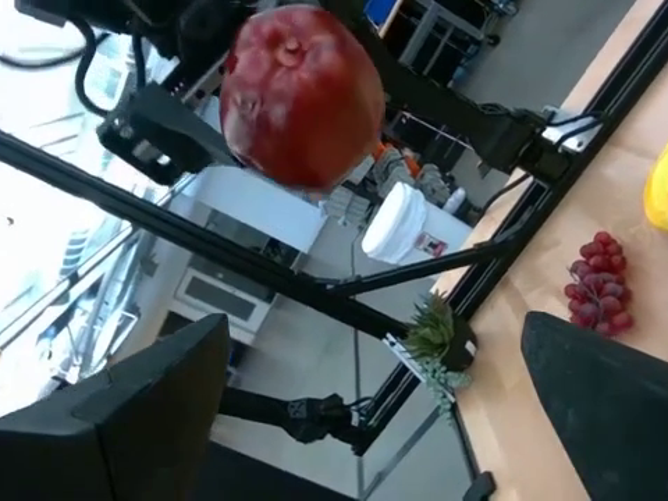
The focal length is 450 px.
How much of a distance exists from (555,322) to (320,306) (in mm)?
656

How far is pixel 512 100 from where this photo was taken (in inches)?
123.52

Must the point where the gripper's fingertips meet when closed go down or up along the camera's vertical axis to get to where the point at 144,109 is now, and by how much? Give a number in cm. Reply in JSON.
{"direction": "up", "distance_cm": 9.7}

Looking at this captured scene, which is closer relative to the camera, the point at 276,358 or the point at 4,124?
the point at 4,124

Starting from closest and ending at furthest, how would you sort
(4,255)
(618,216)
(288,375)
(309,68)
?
1. (309,68)
2. (618,216)
3. (4,255)
4. (288,375)

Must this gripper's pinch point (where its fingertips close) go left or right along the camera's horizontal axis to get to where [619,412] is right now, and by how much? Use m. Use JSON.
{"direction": "right", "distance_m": 0.038}

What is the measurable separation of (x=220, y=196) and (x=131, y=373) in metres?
5.690

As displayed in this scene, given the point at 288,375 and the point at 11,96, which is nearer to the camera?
the point at 11,96

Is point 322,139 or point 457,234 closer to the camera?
point 322,139

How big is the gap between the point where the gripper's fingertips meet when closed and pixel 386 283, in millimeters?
621

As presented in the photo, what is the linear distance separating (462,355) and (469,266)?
17.4 cm

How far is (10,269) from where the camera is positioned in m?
3.453

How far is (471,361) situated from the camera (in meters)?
0.686

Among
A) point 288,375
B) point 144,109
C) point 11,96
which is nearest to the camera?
point 144,109

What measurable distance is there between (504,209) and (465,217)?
2105 mm

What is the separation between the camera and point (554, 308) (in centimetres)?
57.9

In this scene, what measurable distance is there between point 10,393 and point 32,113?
2.172 meters

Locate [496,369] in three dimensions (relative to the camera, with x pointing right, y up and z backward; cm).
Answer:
(22.8, -16.8, -63.2)

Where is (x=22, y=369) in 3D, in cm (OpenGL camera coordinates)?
(-257.1, -98.4, -366.0)

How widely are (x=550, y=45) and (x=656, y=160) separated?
115.10 inches

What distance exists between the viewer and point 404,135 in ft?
11.678

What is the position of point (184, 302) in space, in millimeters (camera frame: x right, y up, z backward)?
(-1782, -622, -5336)

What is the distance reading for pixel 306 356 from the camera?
15.975 feet

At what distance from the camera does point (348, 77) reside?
0.588 ft

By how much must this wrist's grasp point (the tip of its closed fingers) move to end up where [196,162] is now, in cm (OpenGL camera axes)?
(-9.3, 7.3, -16.3)

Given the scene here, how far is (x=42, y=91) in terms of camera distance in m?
3.259

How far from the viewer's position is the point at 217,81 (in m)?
0.272
